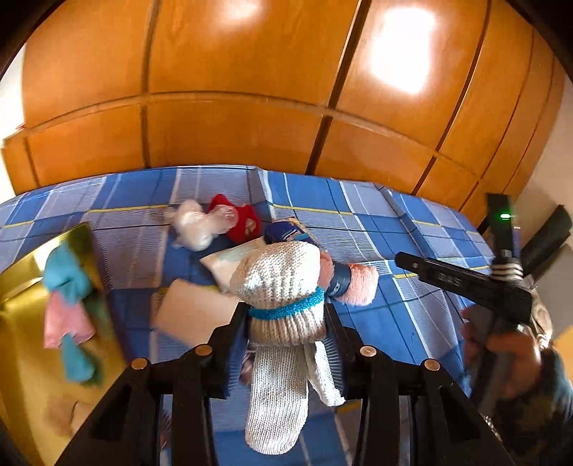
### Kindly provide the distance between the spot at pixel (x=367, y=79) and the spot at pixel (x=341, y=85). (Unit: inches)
2.6 inches

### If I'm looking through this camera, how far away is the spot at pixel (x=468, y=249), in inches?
18.7 inches

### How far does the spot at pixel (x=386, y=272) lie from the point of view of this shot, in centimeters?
32.0 centimeters

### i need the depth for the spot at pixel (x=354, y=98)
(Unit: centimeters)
36.7 centimeters

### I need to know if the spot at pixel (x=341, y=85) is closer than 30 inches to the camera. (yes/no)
yes

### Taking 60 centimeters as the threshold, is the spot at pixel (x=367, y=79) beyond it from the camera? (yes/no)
no

